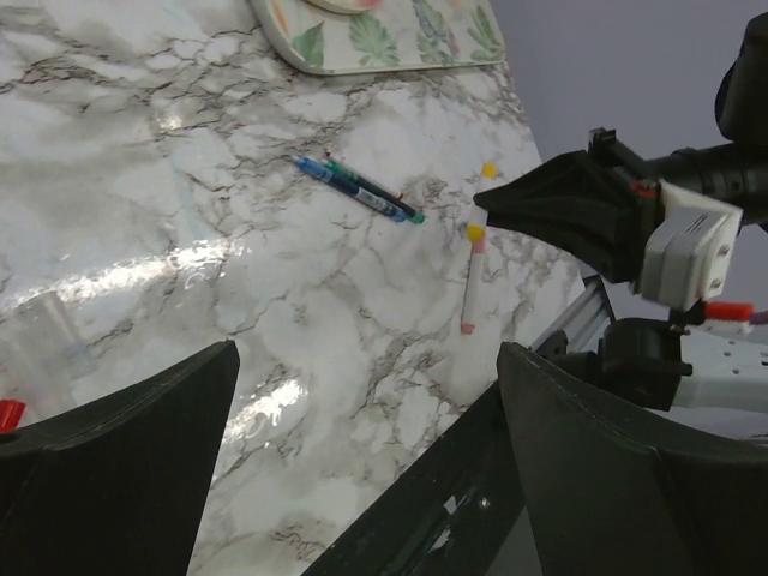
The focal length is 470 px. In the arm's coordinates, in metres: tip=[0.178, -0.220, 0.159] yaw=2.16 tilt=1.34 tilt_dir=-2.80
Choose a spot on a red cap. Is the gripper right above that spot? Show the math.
Red cap: at (12, 408)
Where the gripper would land: (171, 399)
Error right in the image ≈ -0.066 m
Error up in the image ≈ -0.011 m
Image right, in the arm's axes = (cos(yaw), sin(yaw)) = (cos(2.16), sin(2.16)) = (-0.556, 0.831)
Image up, in the arm's axes = (-sin(yaw), cos(yaw)) = (-0.831, -0.556)
Move = error right · image right + error up · image up = -0.066 · (-0.556, 0.831) + (-0.011) · (-0.831, -0.556) = (0.046, -0.049) m
Goal = tip + move = (0.178, -0.220) + (0.046, -0.049) = (0.224, -0.269) m
Length of the move = √(0.046² + (-0.049)²) = 0.067 m
Lined up (within 0.02 m)? 0.067 ≥ 0.02, so no
